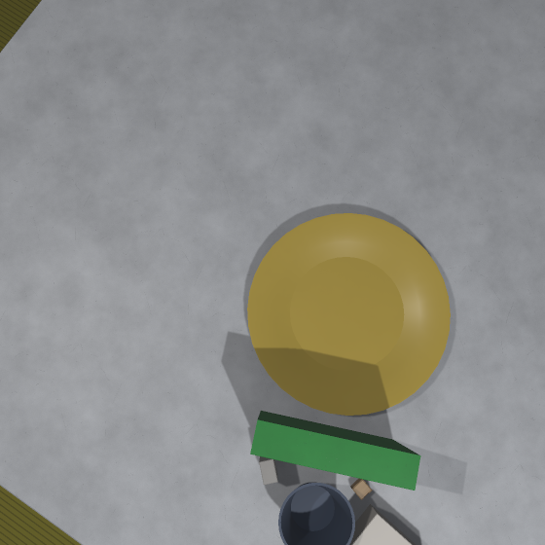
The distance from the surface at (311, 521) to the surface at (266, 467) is 107 millimeters.
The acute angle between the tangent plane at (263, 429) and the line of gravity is 90 degrees.
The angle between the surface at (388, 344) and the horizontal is 1 degree.
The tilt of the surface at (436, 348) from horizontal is 22 degrees.
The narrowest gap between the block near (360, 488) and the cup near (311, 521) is 20 millimeters.
